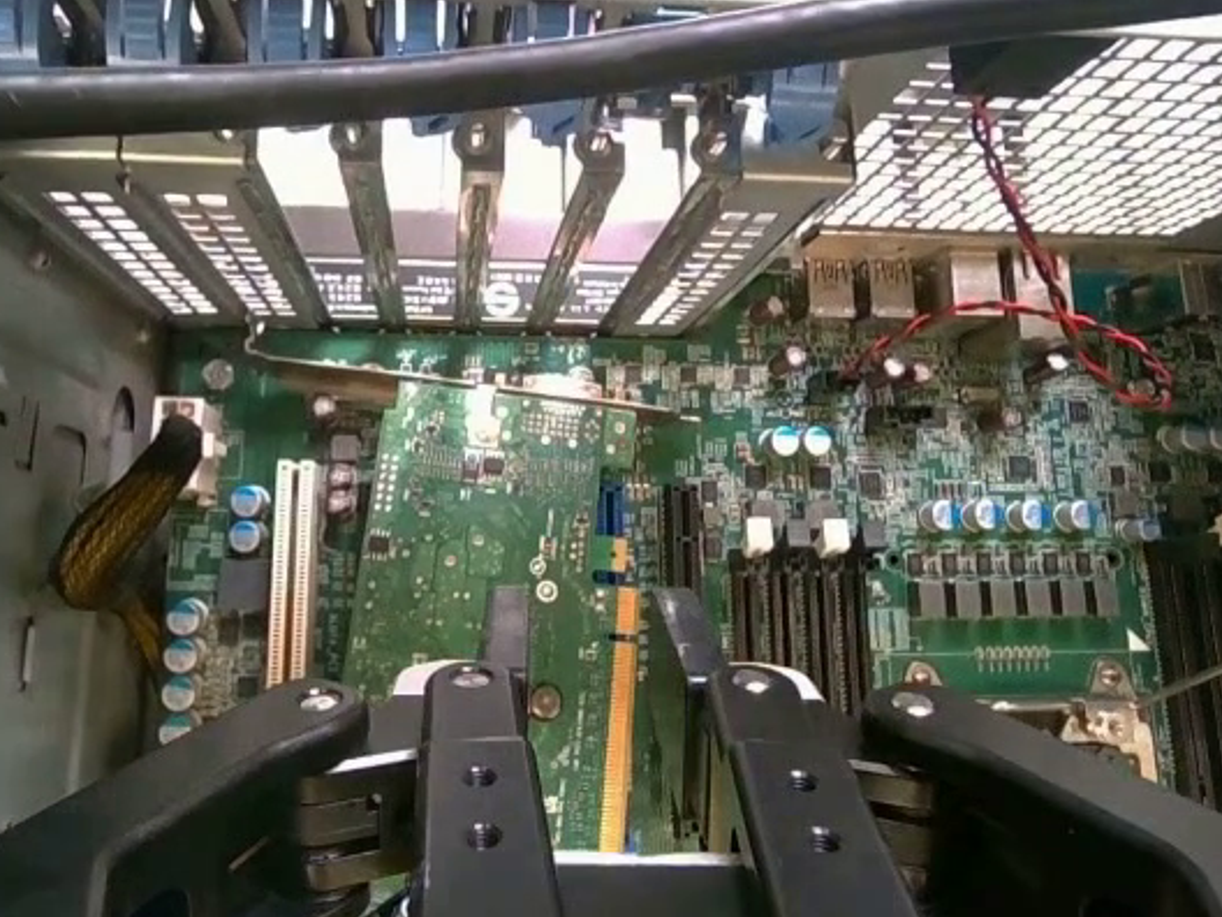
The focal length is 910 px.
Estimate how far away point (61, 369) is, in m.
0.193
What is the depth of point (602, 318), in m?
0.245
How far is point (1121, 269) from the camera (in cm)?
26.2
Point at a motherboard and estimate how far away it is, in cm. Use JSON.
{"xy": [943, 510], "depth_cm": 25.7}
